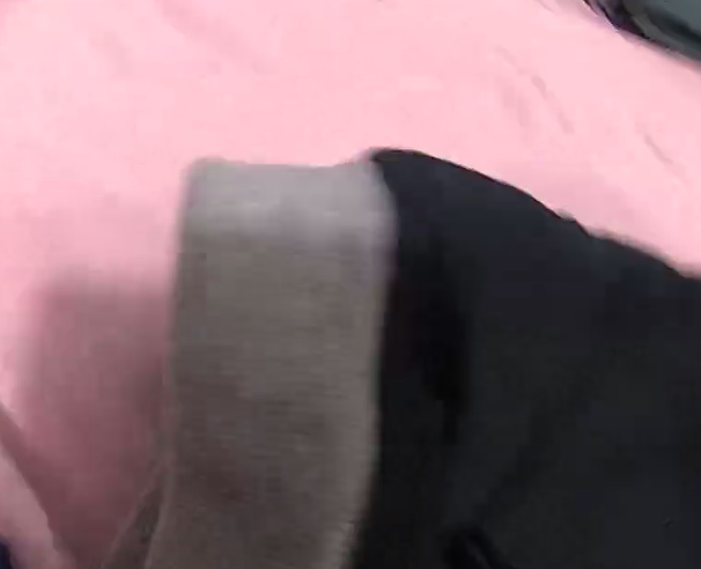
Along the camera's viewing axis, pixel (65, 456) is 108 mm out.
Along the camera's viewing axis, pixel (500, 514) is 110 mm out.
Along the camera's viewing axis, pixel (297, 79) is 193 mm out.
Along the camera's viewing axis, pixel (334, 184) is 97 mm out.
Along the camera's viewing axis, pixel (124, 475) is 109 mm out.
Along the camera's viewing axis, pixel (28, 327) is 120 mm out.
